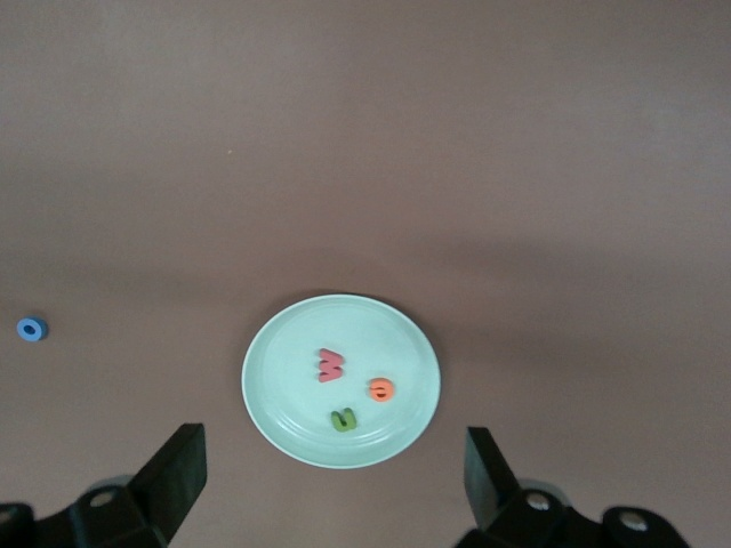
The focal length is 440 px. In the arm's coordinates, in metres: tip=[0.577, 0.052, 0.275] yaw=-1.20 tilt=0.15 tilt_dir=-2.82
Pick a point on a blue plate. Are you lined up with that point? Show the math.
Blue plate: pixel (300, 393)
Spot straight below the gripper: (356, 261)
Error right in the picture ≈ -0.061 m
Error up in the picture ≈ -0.143 m
Picture right, in the arm's axes = (cos(yaw), sin(yaw)) = (cos(-1.20), sin(-1.20)) = (0.362, -0.932)
Picture up, in the arm's axes = (-sin(yaw), cos(yaw)) = (0.932, 0.362)
Move = error right × picture right + error up × picture up = -0.061 × (0.362, -0.932) + (-0.143) × (0.932, 0.362) = (-0.155, 0.005) m
New position = tip + move = (0.577, 0.052) + (-0.155, 0.005) = (0.422, 0.057) m
Length of the move = √((-0.155)² + 0.005²) = 0.155 m
Lined up (within 0.02 m)? 0.155 ≥ 0.02, so no
